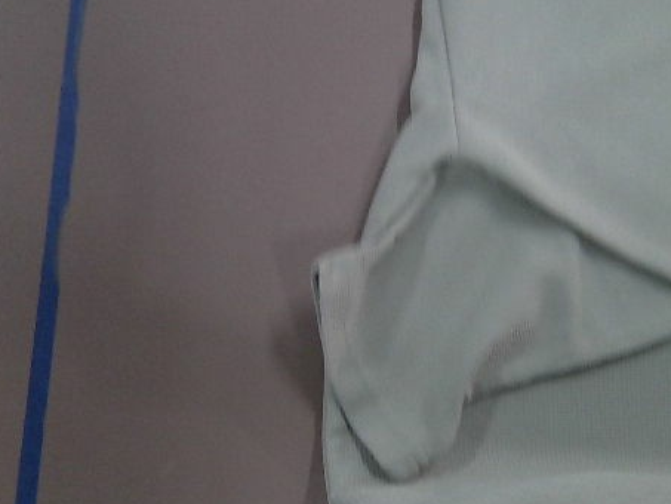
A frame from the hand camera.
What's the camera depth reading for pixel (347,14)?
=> Approximately 0.370 m
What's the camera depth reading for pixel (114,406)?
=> Approximately 0.330 m
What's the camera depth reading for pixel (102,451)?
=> Approximately 0.324 m
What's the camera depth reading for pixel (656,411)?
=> Approximately 0.337 m
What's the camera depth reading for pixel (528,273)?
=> Approximately 0.343 m
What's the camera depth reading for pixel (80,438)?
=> Approximately 0.325 m
